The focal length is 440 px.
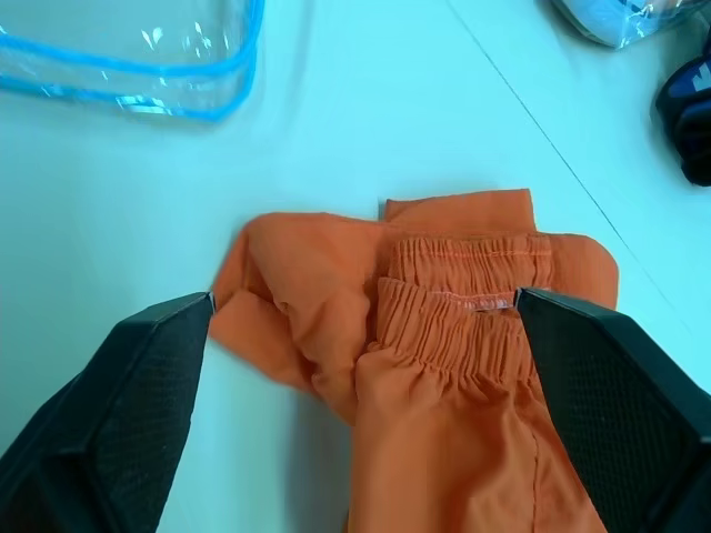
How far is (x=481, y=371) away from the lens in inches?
6.92

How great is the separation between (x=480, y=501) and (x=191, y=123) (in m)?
0.189

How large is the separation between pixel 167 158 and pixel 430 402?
0.473 ft

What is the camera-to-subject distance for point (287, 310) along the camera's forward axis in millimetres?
167

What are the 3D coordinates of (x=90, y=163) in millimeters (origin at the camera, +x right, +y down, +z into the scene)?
(-99, -40, 167)

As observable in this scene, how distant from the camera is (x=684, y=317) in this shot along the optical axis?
28.7cm

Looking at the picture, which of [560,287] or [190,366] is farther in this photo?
[560,287]

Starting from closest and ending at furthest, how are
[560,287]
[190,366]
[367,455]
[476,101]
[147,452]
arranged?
[147,452] < [190,366] < [367,455] < [560,287] < [476,101]

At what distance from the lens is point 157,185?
17.5 cm

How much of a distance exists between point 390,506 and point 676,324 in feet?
0.797

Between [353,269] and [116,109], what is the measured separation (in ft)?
0.384

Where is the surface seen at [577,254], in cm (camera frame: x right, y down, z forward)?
(10.6, -0.6, 20.0)

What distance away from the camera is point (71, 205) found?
0.523ft

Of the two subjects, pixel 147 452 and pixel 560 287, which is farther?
pixel 560 287

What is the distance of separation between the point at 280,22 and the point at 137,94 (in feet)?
0.300

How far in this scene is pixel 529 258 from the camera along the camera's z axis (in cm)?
19.9

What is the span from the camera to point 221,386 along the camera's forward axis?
6.30 inches

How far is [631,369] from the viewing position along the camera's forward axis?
0.064 m

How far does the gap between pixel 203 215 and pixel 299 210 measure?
0.042 meters

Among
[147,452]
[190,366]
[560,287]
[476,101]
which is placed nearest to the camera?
[147,452]

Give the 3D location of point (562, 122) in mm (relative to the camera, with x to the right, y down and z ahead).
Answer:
(150, -101, 303)

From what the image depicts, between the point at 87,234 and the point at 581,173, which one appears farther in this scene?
the point at 581,173

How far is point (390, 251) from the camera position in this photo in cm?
19.0
